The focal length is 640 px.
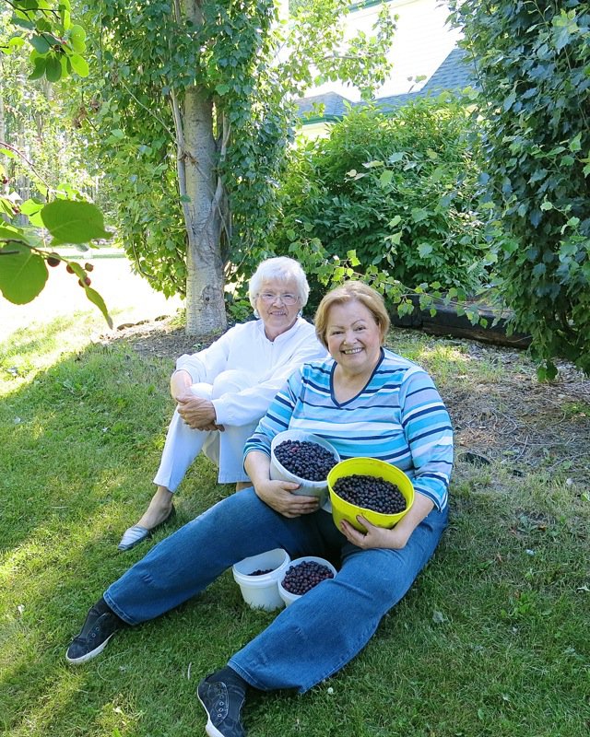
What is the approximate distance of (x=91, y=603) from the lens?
2.43m

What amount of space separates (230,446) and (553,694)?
1.52 meters

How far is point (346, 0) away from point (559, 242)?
3993 mm

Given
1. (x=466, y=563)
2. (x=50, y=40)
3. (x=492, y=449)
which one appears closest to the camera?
(x=50, y=40)

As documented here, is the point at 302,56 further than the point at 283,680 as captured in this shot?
Yes

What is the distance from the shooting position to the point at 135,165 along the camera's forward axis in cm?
497

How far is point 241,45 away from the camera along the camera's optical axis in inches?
176

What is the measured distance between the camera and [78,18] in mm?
4828

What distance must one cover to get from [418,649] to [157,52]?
4.23 m

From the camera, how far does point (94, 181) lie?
598cm

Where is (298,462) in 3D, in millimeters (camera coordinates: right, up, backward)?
(11, -328, -2209)

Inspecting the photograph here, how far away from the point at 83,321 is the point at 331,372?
465 centimetres

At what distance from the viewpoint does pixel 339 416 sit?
7.77 ft

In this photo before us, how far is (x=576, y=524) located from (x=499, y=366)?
1.88 m

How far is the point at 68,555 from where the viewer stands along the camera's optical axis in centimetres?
274

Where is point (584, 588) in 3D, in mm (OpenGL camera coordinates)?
(1040, -789, -2279)

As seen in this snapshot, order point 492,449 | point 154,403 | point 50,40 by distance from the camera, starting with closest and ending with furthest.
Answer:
point 50,40 → point 492,449 → point 154,403

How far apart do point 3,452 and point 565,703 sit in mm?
3093

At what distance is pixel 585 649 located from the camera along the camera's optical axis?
6.69 ft

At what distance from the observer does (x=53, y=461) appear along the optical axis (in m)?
3.53

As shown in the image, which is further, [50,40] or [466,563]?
[466,563]

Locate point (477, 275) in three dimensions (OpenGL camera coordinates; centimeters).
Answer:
(165, 84, -576)

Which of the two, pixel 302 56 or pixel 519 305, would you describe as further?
pixel 302 56
